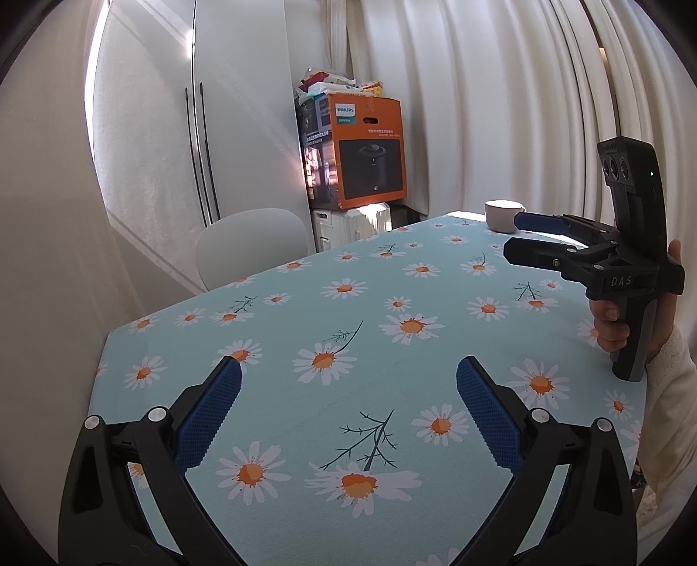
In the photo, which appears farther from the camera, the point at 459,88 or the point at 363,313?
the point at 459,88

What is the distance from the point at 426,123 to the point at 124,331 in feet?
4.55

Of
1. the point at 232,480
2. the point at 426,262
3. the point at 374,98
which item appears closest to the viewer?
the point at 232,480

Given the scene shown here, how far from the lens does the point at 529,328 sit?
0.828ft

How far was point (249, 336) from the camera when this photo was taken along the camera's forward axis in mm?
306

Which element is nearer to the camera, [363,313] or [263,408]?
[263,408]

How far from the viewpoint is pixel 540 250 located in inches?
5.56

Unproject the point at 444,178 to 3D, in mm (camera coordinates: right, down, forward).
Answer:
(463, -507, 1172)

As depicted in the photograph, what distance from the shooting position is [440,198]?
1.24m

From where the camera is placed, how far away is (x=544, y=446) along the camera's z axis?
48 millimetres

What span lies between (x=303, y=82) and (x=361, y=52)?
1.482ft

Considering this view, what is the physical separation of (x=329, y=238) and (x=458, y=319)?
1.07 meters

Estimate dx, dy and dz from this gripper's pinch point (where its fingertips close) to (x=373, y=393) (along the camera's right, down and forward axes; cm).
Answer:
(2.1, 5.8, 8.1)

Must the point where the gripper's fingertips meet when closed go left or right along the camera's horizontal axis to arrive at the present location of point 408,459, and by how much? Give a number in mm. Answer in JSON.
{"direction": "right", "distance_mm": 41}

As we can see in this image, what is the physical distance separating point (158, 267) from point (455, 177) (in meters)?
1.40

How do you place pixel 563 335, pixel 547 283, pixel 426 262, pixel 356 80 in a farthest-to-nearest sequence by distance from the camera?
pixel 356 80
pixel 426 262
pixel 547 283
pixel 563 335

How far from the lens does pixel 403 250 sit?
52.1 cm

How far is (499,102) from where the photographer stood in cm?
76.4

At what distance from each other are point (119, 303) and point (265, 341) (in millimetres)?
450

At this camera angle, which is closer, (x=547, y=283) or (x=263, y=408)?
(x=263, y=408)

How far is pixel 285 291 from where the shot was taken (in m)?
0.41

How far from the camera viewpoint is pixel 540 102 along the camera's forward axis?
2.039 ft

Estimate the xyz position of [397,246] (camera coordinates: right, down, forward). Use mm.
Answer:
(101, -75, 544)

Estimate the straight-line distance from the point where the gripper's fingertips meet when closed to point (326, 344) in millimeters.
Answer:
155

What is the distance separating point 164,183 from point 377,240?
36.76 inches

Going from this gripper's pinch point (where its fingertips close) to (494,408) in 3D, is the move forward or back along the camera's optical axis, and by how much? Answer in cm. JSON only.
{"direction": "back", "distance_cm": 5.5}

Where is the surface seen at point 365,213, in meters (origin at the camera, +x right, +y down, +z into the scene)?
(0.076, -0.314, 1.175)
